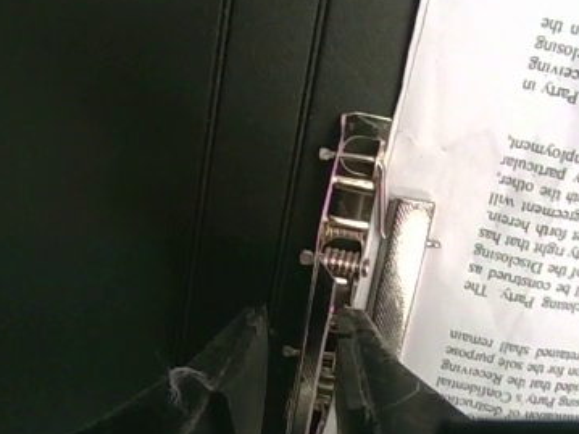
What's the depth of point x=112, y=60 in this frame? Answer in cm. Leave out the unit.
15

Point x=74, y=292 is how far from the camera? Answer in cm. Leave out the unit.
16

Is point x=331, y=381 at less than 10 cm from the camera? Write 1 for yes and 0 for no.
0

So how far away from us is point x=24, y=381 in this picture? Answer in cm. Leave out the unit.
17

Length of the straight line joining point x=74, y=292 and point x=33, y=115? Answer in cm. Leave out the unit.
4

